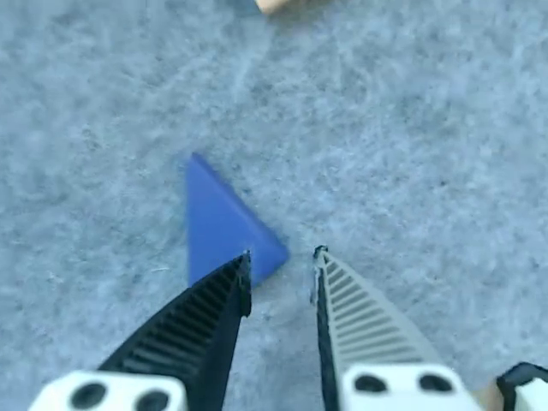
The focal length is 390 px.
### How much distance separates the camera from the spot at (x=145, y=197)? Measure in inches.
5.2in.

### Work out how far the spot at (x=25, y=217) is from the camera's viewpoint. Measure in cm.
13.8cm.

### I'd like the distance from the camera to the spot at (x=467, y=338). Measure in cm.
14.5cm.

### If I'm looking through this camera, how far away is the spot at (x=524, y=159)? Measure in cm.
11.9cm.

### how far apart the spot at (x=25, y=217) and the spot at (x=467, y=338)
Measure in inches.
6.6in.

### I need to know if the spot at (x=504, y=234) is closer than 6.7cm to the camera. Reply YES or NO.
NO.

